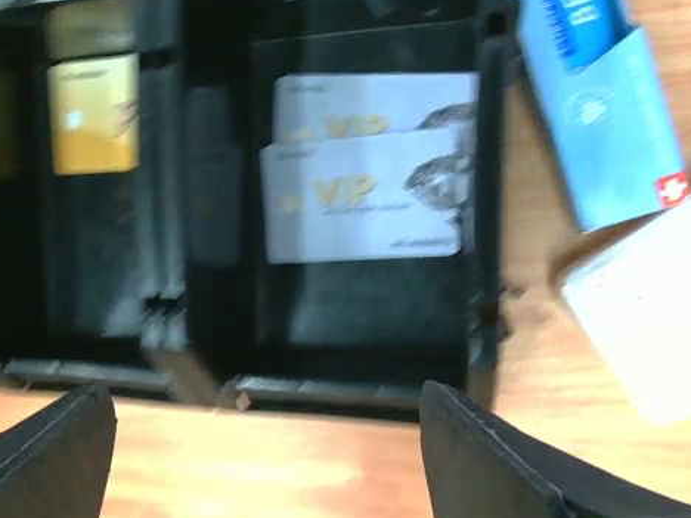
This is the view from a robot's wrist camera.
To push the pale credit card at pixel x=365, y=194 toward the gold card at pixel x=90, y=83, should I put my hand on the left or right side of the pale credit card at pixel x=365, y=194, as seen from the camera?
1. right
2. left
1. right
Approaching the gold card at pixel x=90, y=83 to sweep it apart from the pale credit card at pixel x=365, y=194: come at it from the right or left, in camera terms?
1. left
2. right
2. right
